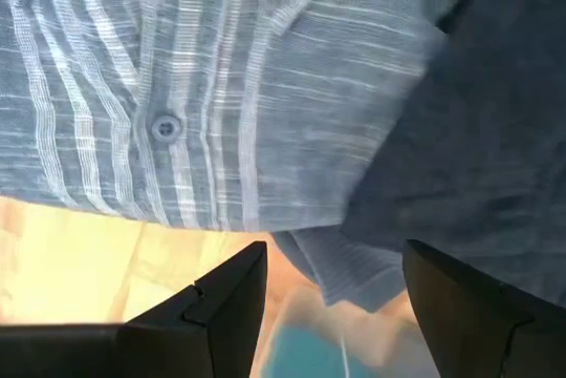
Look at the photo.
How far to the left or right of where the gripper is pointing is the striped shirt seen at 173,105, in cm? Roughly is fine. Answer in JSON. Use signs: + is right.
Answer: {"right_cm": -7}
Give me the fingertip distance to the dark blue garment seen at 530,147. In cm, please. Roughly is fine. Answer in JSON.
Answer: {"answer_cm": 8}
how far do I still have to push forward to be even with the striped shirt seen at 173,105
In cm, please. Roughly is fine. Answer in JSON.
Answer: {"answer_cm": 5}
